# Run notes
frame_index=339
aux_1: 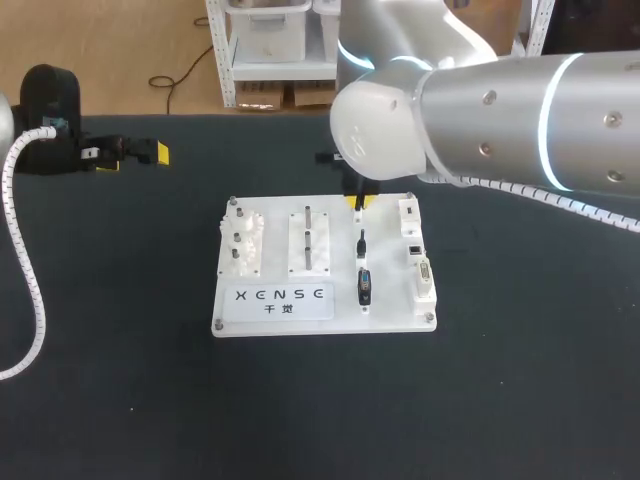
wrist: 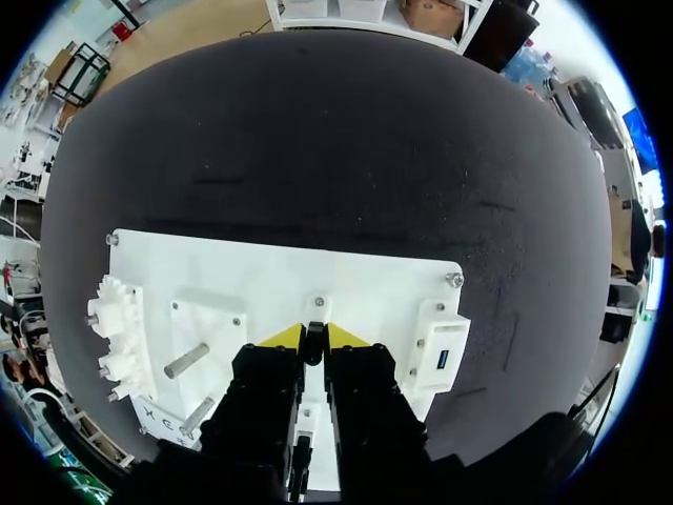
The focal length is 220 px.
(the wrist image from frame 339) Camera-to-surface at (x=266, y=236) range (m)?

0.140 m

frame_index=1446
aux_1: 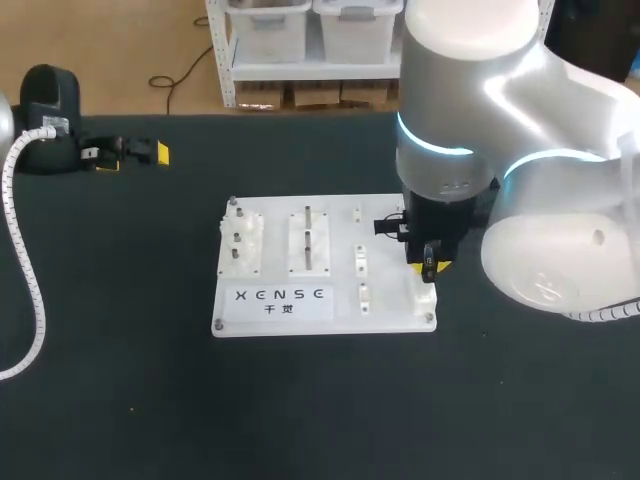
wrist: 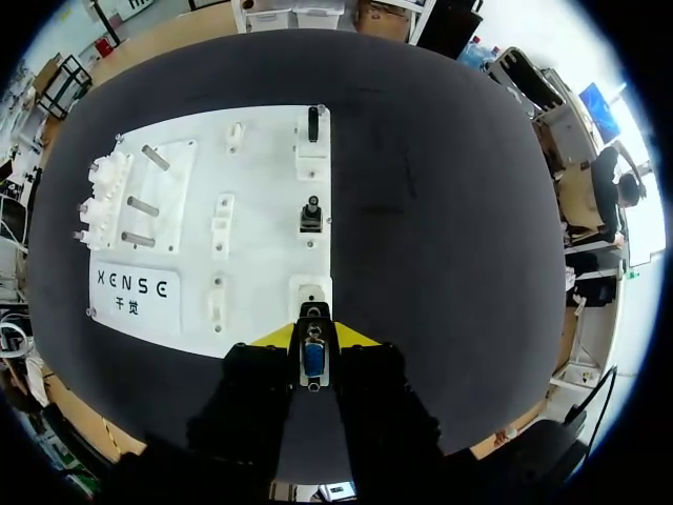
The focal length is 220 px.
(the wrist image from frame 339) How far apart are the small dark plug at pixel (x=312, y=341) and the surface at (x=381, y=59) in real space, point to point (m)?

0.222 m

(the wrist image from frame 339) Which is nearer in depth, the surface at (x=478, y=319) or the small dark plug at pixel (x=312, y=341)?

the small dark plug at pixel (x=312, y=341)

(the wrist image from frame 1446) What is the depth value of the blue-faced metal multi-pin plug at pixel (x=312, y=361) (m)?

0.101 m

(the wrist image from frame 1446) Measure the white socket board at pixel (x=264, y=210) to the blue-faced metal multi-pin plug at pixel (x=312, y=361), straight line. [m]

0.130 m

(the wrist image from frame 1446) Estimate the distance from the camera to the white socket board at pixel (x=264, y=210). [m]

0.185 m

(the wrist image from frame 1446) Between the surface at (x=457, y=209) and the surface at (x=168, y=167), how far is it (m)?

0.311 m

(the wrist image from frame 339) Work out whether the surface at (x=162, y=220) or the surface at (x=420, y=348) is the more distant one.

the surface at (x=162, y=220)

